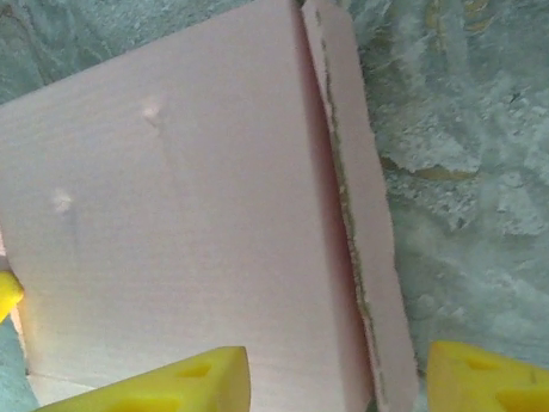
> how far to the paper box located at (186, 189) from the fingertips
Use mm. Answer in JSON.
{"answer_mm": 89}
